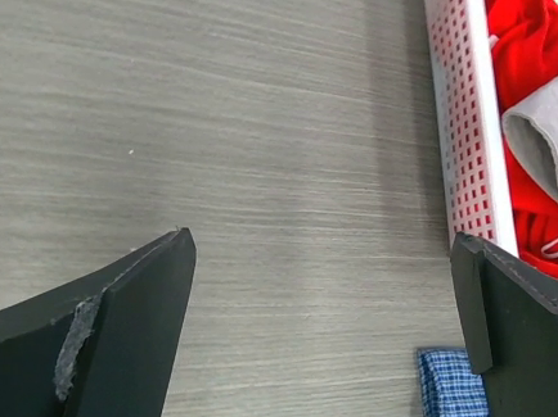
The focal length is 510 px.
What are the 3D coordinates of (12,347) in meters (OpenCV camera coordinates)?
(-0.036, 0.019, 0.072)

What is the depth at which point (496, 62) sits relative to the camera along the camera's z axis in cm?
35.3

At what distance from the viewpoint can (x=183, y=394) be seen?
12.79 inches

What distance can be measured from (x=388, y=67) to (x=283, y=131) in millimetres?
119

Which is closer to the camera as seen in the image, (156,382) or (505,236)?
(156,382)

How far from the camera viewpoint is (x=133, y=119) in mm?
344

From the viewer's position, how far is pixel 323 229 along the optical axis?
1.231 feet

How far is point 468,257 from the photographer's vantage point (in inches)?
5.49

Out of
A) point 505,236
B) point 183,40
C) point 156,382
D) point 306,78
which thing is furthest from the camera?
point 306,78

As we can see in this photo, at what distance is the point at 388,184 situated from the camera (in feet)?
1.31

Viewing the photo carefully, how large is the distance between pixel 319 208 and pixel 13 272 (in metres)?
0.20

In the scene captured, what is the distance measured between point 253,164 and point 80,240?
0.12 m

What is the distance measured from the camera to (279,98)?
0.38 meters

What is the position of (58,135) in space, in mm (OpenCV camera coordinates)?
(-137, -46, 328)

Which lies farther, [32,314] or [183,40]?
[183,40]

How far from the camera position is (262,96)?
37.8 cm

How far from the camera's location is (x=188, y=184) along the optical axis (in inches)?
13.72

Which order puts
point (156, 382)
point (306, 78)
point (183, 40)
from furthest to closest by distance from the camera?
point (306, 78) > point (183, 40) > point (156, 382)

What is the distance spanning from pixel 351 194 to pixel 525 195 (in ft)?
0.42

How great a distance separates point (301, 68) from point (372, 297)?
18.5cm

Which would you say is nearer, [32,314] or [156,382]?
[32,314]

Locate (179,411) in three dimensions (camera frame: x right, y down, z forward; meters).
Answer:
(-0.061, 0.125, 0.322)

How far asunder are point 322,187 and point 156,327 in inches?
10.54
